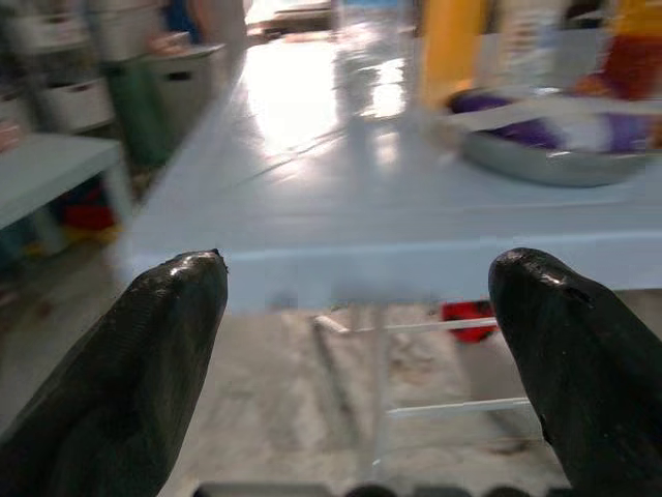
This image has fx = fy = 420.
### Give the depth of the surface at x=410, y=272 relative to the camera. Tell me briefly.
Roughly 9.1 inches.

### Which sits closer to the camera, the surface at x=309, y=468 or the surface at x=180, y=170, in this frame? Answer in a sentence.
It looks like the surface at x=180, y=170 is nearer.

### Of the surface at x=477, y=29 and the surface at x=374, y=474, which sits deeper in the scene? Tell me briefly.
the surface at x=374, y=474

